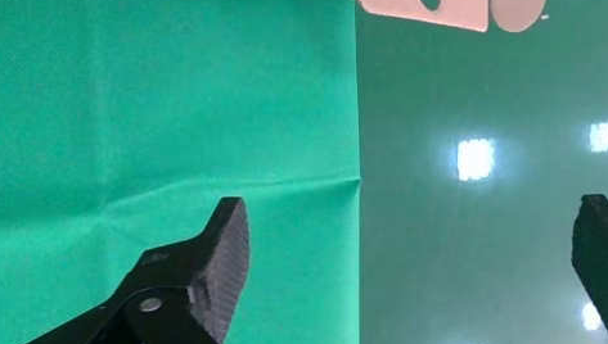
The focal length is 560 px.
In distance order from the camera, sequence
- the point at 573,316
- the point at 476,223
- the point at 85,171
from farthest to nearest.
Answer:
the point at 573,316 → the point at 476,223 → the point at 85,171

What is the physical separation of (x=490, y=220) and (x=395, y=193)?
0.106 m

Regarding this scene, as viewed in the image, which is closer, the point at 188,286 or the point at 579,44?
the point at 188,286

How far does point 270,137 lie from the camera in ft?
1.068

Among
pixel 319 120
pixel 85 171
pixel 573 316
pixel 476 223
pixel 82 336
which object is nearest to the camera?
pixel 82 336

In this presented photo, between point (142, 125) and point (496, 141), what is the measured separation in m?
0.268

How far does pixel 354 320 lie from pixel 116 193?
0.176 m

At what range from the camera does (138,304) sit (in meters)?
0.107

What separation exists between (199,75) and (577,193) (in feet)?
1.215

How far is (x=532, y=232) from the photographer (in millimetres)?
465

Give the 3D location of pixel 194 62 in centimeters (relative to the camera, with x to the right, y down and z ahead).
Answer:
(-5.4, -5.6, 29.8)

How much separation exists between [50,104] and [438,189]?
25.2 cm

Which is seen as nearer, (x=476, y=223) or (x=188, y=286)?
(x=188, y=286)

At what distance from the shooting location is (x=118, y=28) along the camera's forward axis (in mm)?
278

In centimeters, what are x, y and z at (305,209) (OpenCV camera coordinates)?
(0.2, 2.3, 34.3)

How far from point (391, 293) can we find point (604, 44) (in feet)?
1.016

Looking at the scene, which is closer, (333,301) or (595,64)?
(333,301)

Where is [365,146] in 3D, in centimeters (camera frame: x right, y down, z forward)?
(4.1, -1.6, 36.1)

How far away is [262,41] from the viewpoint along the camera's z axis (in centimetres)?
31.6

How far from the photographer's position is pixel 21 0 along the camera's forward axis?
0.843 feet

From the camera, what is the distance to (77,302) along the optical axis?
28.3 cm

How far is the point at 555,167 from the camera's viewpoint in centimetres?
47.1

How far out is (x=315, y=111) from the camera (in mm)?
338
